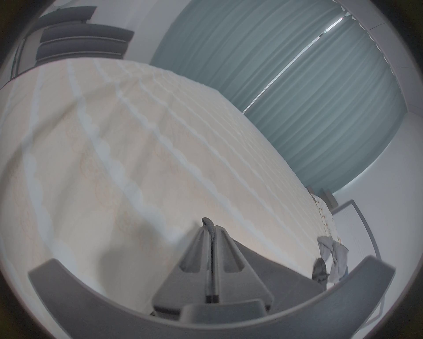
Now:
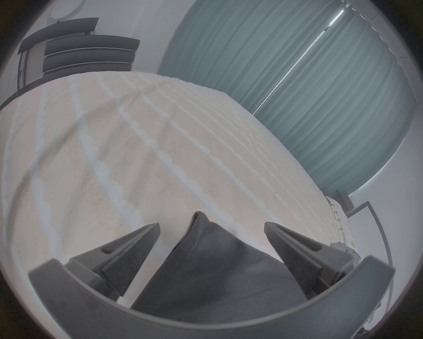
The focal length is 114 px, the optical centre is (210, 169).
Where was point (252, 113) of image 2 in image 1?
[243, 111]
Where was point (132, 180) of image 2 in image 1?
[134, 159]
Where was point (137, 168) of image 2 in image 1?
[138, 148]
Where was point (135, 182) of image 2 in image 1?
[137, 161]
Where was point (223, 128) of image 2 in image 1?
[217, 121]
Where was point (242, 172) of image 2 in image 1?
[236, 162]
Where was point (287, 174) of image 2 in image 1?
[275, 168]
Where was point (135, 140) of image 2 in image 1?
[135, 122]
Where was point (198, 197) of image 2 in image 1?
[198, 180]
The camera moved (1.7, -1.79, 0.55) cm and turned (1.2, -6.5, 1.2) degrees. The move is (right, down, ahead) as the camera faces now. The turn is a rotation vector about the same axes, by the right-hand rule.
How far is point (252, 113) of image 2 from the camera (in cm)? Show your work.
Same point in image 1: (243, 111)
Lens distortion: too large to triangulate
Estimated depth ≈ 114.9 cm
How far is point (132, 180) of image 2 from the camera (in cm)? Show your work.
Same point in image 1: (134, 159)
Lens distortion: too large to triangulate
Estimated depth ≈ 10.7 cm
